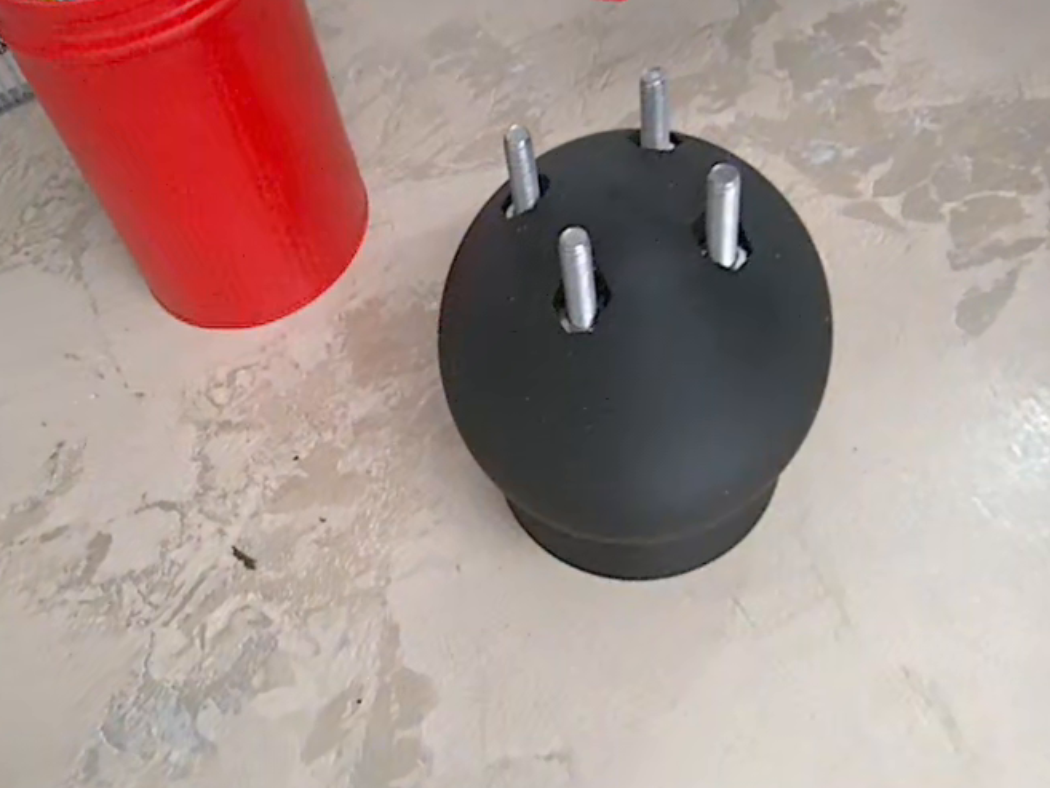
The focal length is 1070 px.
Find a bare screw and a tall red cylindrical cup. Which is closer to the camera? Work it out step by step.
Bare screw: at (574, 238), depth ≈ 26.3 cm
Tall red cylindrical cup: at (179, 79), depth ≈ 35.7 cm
Comparison: 26.3 < 35.7
Closer: bare screw
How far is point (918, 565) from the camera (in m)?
0.338
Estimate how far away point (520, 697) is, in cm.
34.2
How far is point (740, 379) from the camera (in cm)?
28.0
